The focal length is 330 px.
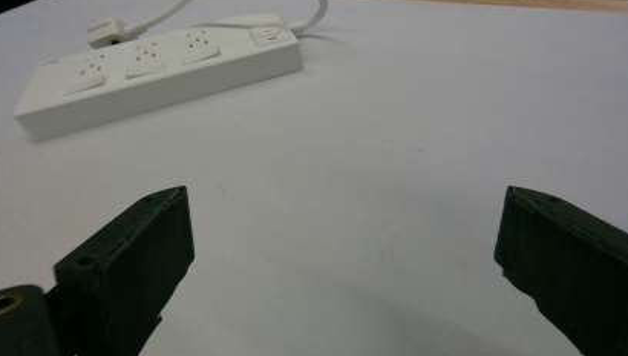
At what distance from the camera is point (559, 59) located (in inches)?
9.98

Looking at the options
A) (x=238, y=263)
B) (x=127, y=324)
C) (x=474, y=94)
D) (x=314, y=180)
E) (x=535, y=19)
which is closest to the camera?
(x=127, y=324)

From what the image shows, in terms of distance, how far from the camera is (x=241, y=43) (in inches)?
10.54

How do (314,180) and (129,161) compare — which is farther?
(129,161)

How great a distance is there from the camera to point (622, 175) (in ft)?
0.566

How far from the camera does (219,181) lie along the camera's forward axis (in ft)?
0.650

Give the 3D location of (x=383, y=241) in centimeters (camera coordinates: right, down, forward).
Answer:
(3.3, 3.0, 15.9)

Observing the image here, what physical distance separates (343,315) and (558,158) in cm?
14.9

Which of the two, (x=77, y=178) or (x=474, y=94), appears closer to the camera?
(x=77, y=178)

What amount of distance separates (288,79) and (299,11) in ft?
0.472

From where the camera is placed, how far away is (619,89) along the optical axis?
0.221m

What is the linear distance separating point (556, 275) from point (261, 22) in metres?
0.292

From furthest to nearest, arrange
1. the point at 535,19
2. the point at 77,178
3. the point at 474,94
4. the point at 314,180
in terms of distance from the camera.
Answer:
the point at 535,19
the point at 474,94
the point at 77,178
the point at 314,180

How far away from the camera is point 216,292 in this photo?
0.149 meters

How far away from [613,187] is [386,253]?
12.2cm

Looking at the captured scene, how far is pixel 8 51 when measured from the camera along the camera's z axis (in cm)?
37.5

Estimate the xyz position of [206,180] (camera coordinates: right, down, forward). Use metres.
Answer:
(-0.065, 0.001, 0.200)

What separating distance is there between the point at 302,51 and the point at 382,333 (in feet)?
0.818

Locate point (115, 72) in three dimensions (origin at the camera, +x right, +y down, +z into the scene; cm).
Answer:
(-15.4, -8.2, 25.6)

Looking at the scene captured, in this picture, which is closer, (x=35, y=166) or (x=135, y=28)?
(x=35, y=166)

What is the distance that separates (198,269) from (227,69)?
162 millimetres

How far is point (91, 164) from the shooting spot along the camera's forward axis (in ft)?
0.723

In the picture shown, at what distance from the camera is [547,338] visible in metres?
0.124
